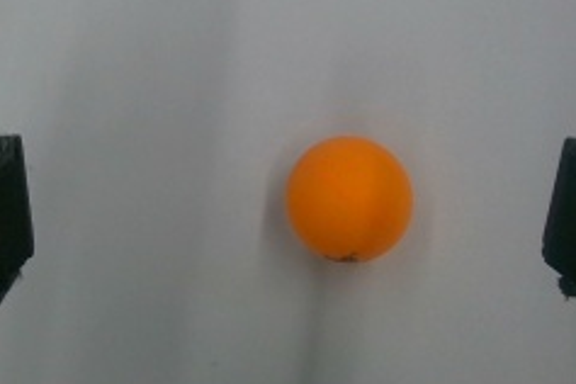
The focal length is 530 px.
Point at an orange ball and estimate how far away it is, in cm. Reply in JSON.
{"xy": [348, 185], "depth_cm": 15.9}
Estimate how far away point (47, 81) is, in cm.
23.0
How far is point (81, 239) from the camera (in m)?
0.211
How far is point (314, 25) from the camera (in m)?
0.212
